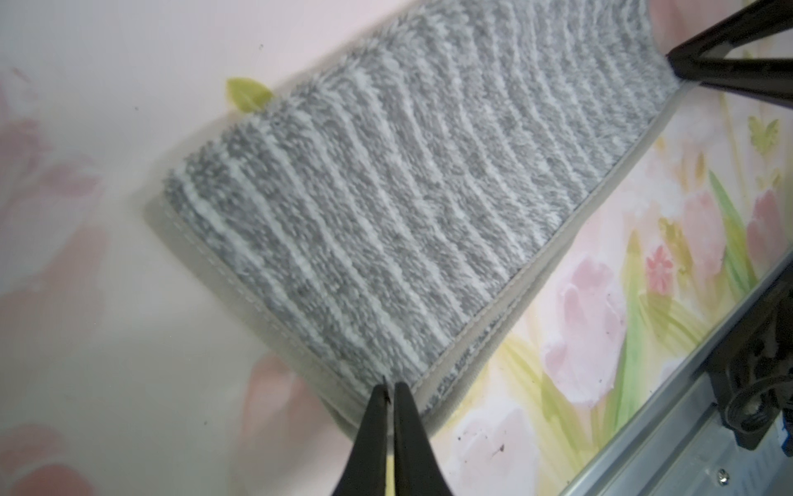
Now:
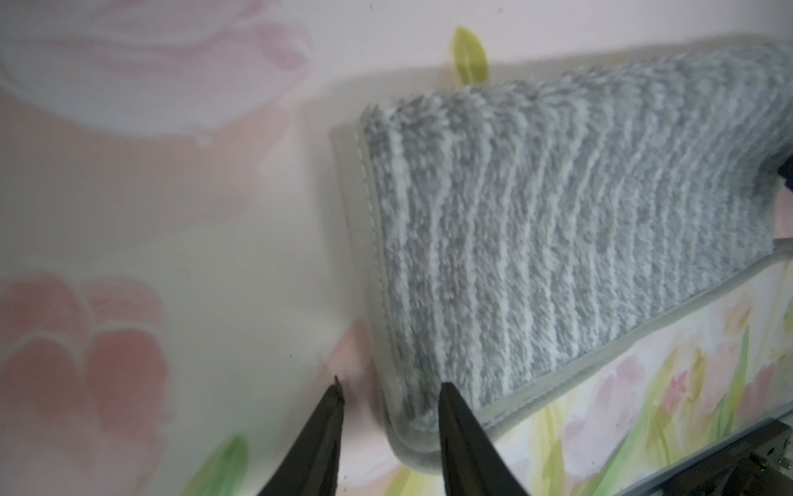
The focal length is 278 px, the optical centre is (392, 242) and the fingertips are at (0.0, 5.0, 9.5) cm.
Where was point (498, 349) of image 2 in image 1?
[408, 309]
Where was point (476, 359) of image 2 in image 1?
[391, 328]
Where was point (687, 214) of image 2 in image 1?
[559, 98]
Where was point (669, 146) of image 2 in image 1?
[488, 56]
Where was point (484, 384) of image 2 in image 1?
[415, 345]
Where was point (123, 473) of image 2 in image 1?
out of view
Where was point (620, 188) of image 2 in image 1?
[465, 114]
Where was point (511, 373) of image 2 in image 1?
[440, 323]
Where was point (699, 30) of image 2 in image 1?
out of view
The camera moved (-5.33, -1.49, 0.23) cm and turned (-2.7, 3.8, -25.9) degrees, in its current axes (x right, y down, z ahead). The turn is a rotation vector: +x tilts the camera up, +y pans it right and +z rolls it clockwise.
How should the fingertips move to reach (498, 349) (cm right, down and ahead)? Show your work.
Match in image 1: (408, 309)
Lens distortion: small
Without the rotation = (408, 309) rotated by (2.7, -3.8, 25.9) degrees = (362, 292)
Parallax in x = 362 - 498 = -136 px
Pixels from centre = 362 - 392 = -30 px
Depth = (focal length * move right - pixels from centre * move ahead) / parallax = (278 * (-5.33) - (-30) * 0.23) / (-136) = (-1481.74 - (-6.9)) / (-136) = -1474.84 / (-136) = 10.8 cm
Right of the camera ≈ 4.1 cm
Down from the camera ≈ 3.9 cm
From the fingertips = (right, down, depth) - fingertips = (4.1, 3.9, 10.8) - (0.0, 5.0, 9.5) = (4.1, -1.1, 1.3) cm
Between the fingers? no
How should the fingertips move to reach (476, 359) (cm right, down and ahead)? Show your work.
Match in image 1: (391, 328)
Lens distortion: small
Without the rotation = (391, 328) rotated by (2.7, -3.8, 25.9) degrees = (339, 302)
Parallax in x = 339 - 476 = -137 px
Pixels from centre = 339 - 392 = -53 px
Depth = (focal length * move right - pixels from centre * move ahead) / parallax = (278 * (-5.33) - (-53) * 0.23) / (-137) = (-1481.74 - (-12.19)) / (-137) = -1469.55 / (-137) = 10.7 cm
Right of the camera ≈ 3.2 cm
Down from the camera ≈ 4.2 cm
From the fingertips = (right, down, depth) - fingertips = (3.2, 4.2, 10.7) - (0.0, 5.0, 9.5) = (3.2, -0.8, 1.2) cm
Between the fingers? maybe
